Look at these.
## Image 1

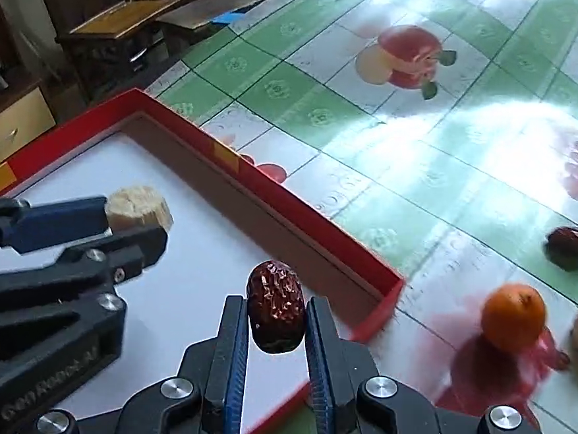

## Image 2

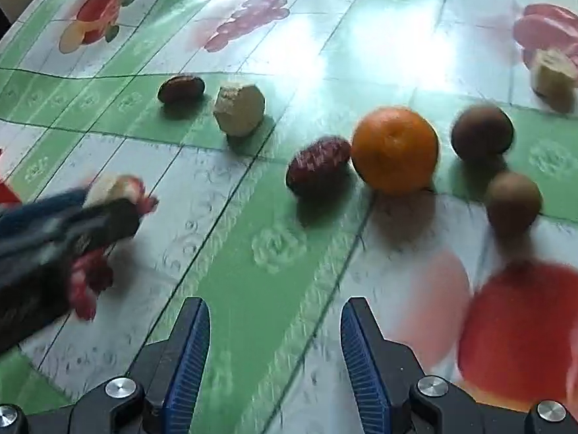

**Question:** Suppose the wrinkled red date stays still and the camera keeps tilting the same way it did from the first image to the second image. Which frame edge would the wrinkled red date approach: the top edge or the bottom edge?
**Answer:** the top edge

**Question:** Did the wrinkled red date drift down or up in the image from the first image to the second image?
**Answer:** up

